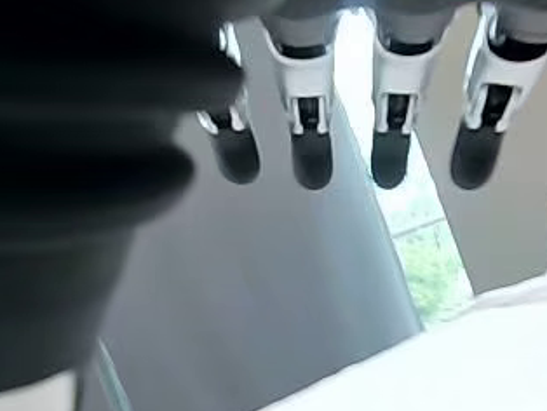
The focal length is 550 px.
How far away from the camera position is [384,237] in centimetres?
200.6

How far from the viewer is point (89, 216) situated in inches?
2.63

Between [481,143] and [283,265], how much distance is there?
5.397 ft

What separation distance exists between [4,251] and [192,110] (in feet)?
0.09

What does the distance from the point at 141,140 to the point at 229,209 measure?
169.1 centimetres

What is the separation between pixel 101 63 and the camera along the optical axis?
0.195ft

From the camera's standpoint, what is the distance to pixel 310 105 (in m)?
0.16

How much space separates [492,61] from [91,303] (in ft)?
0.41

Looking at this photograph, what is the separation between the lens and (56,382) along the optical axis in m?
0.07

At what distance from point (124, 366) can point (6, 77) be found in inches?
61.71

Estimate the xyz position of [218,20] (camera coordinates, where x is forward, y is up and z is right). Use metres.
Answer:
(0.067, 0.021, -0.006)

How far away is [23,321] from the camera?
0.223 ft

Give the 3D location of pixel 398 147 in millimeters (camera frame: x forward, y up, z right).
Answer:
(182, 19, 41)

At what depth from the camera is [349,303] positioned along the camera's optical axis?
187.7cm

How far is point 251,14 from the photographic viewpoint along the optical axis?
7.1cm

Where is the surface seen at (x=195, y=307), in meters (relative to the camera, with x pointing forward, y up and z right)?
(1.638, -0.305, -0.229)

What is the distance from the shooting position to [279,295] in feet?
5.80
